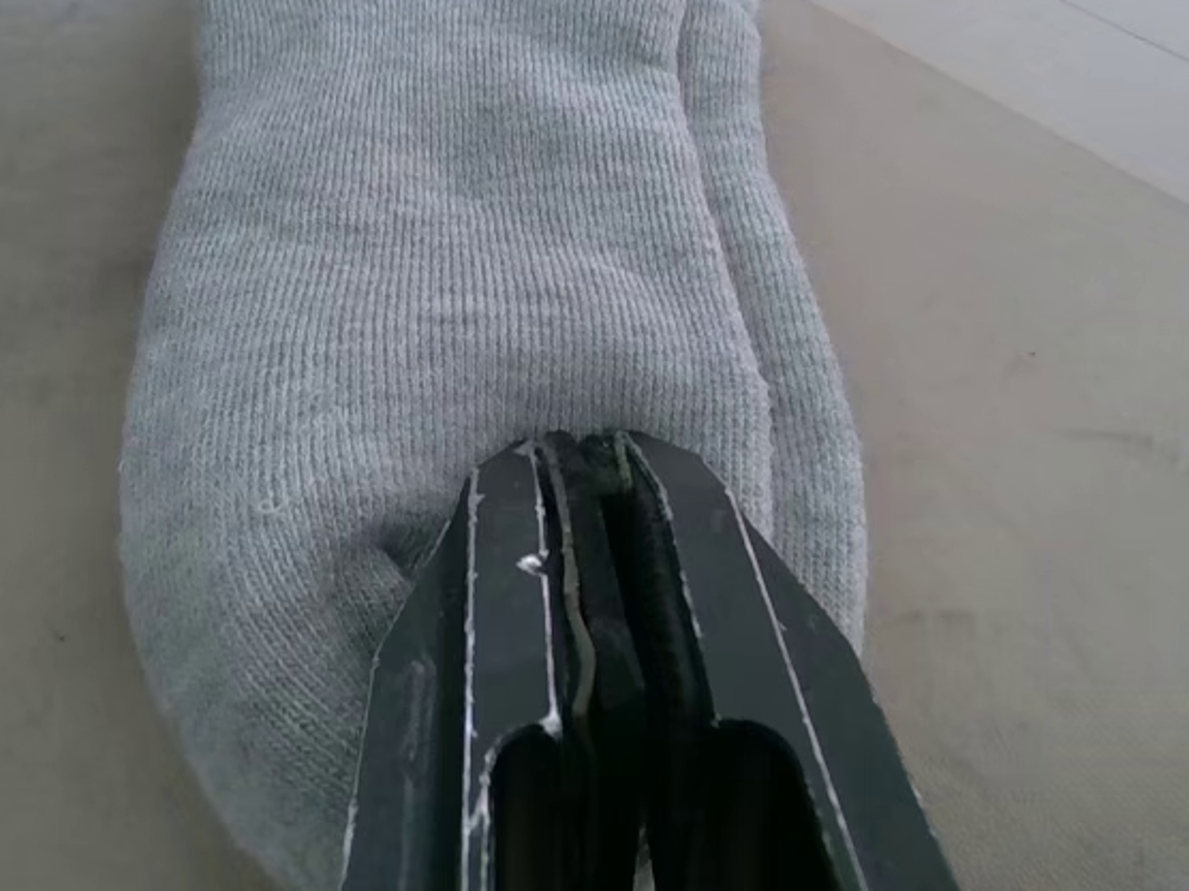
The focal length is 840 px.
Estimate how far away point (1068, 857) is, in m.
0.083
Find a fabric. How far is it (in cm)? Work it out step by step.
Pixel: (477, 216)
Endpoints: (128, 418), (802, 277)
Apparent size = sqrt((802 - 128)^2 + (418 - 277)^2) = 689 px
True size: about 9.2 cm
Depth = focal length * true size / apparent size = 840 * 9.2 / 689 = 11.2 cm
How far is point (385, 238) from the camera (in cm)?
11.1
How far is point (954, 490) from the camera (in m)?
0.106
